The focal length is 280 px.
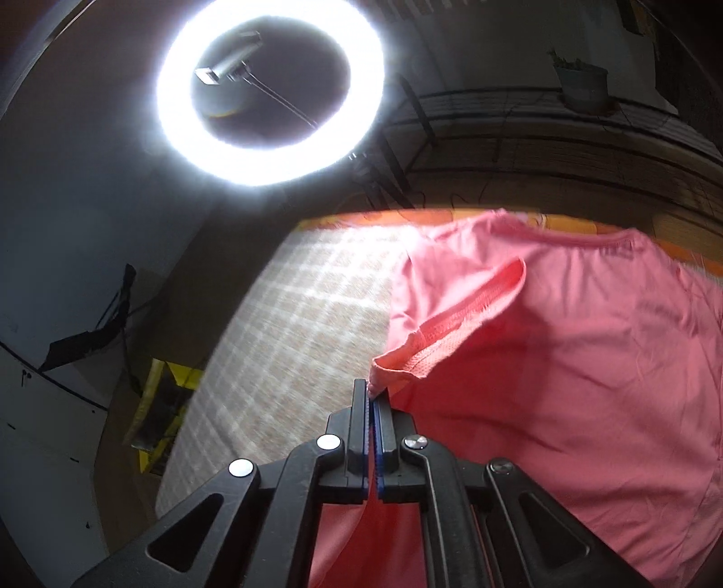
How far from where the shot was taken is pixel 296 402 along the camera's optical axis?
0.902ft

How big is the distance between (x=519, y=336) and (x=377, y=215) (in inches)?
10.32

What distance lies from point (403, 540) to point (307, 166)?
0.378m

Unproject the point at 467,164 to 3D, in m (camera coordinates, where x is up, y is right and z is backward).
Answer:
(0.502, 0.349, -0.777)

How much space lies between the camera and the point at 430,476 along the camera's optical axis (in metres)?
0.065

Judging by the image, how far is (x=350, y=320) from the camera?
0.965 feet

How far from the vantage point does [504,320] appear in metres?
0.194

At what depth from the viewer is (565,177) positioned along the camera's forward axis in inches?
22.28

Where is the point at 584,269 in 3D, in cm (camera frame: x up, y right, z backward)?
(4.0, 19.0, -17.9)

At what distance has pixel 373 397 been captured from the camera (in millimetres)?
116

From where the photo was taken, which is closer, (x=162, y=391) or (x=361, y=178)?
(x=361, y=178)

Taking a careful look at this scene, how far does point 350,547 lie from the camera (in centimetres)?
16.4

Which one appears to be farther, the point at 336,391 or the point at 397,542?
the point at 336,391

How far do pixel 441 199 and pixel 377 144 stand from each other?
10.27 inches

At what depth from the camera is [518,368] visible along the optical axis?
17.4 centimetres

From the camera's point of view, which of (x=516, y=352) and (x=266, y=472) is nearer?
(x=266, y=472)

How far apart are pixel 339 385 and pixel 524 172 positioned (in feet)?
2.614

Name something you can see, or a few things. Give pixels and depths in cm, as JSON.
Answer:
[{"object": "dark railing", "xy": [542, 135], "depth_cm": 67.9}]
